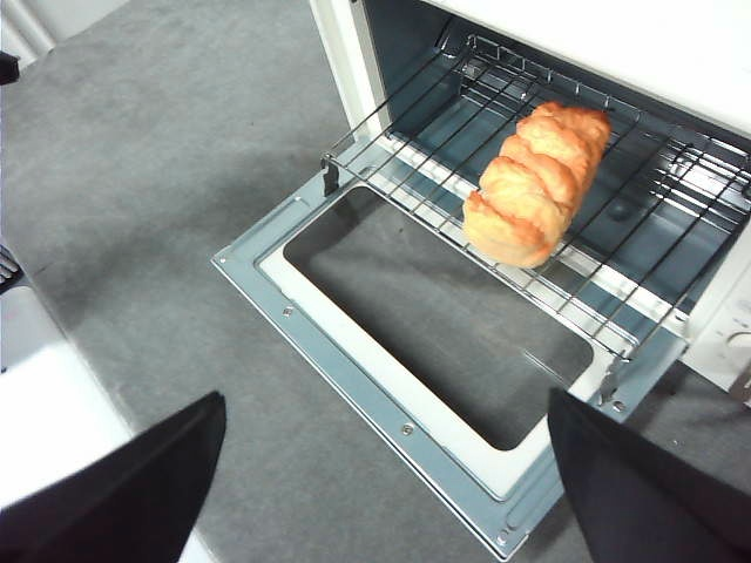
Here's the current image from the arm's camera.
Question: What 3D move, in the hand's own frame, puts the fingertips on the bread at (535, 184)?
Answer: 8.2 centimeters to the right; 1.6 centimeters up; 18.5 centimeters forward

